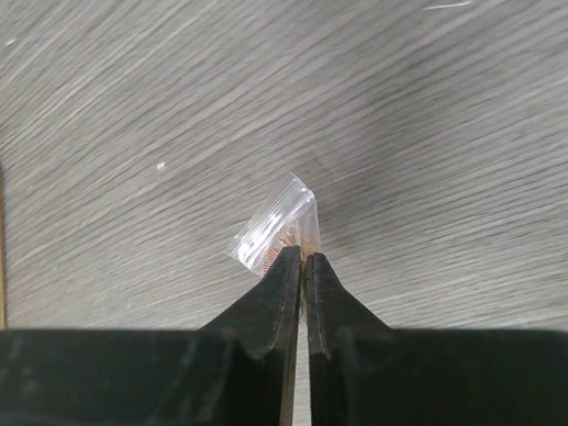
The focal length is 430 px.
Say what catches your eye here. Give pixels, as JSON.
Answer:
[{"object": "small clear plastic bag", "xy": [277, 227]}]

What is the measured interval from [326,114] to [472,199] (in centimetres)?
5.9

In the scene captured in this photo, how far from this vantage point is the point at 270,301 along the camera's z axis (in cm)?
9.6

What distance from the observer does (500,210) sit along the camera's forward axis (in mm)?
140

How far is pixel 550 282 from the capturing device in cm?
14.2

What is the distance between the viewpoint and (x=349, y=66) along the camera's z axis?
143 mm

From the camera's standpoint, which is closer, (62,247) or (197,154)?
(197,154)

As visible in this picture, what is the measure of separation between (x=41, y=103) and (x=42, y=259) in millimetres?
96

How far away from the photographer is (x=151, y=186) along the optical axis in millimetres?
200

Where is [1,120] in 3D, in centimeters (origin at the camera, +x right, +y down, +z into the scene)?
(-14.3, -4.7, 22.5)

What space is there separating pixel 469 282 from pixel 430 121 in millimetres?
62

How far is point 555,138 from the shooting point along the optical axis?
0.12 meters

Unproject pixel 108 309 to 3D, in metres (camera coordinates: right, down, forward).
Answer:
(-0.099, 0.054, 0.250)

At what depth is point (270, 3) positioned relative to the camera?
14.6 cm

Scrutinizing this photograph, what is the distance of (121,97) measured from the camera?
0.19 metres

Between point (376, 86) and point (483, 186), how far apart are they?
0.05 meters

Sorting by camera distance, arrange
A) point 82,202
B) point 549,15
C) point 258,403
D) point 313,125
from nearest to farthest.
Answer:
point 258,403 < point 549,15 < point 313,125 < point 82,202

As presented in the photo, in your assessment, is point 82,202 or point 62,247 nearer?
point 82,202
